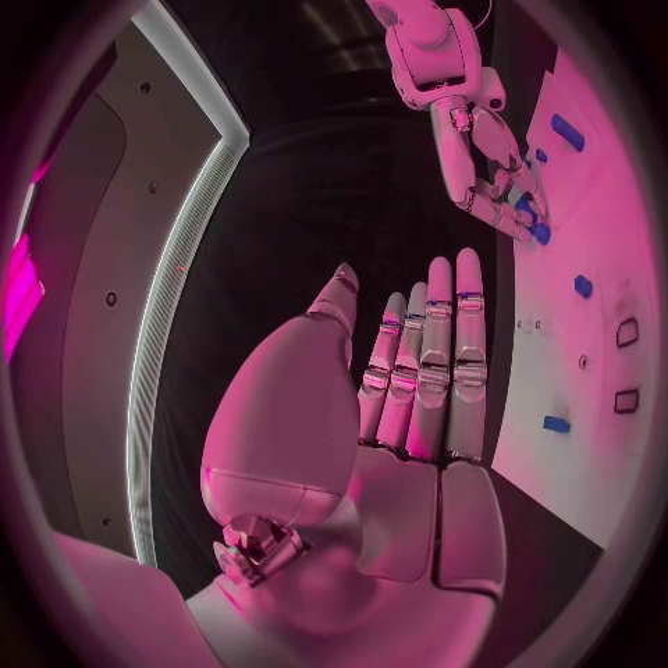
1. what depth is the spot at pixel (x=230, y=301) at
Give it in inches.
32.2 in
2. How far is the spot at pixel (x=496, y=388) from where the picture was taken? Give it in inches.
8.8 in
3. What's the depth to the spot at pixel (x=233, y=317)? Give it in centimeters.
79.7 cm
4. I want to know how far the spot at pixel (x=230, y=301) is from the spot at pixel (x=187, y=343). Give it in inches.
15.3 in
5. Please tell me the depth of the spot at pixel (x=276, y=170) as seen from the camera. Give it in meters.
0.866 m
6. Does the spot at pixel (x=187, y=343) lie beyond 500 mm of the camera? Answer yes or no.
yes
